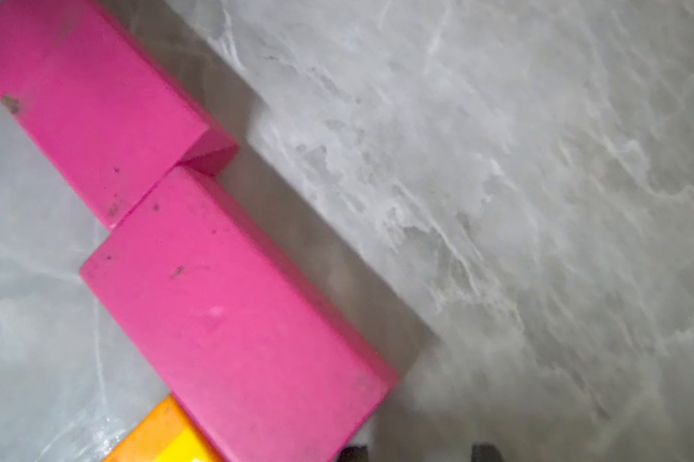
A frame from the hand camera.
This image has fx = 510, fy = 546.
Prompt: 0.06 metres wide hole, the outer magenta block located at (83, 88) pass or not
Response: yes

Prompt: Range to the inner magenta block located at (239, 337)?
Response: 0.09 metres

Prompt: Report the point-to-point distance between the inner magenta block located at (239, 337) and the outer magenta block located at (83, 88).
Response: 0.06 metres

